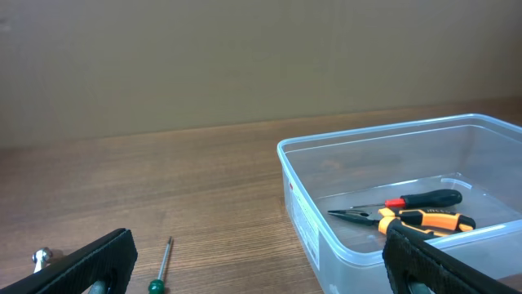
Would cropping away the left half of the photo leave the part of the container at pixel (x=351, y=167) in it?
yes
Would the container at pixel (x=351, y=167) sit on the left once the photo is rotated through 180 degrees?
yes
